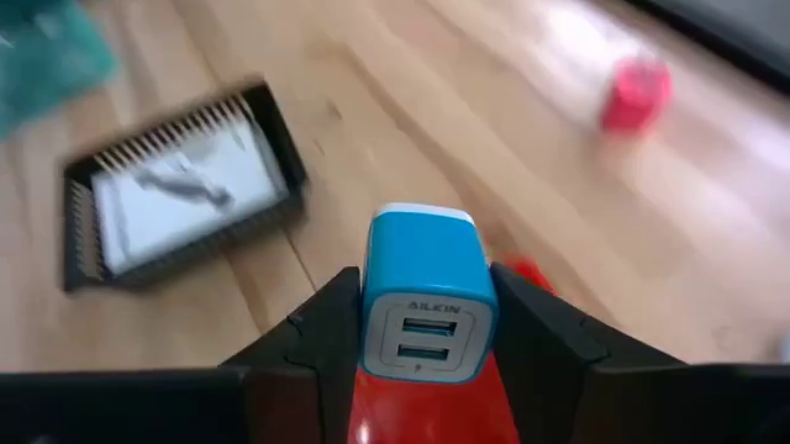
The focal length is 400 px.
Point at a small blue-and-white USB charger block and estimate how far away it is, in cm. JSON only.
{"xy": [428, 306], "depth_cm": 8.9}
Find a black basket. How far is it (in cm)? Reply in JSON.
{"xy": [245, 106], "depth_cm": 30.0}
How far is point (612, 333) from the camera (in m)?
0.069
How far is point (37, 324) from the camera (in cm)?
27.8
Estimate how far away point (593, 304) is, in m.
0.239
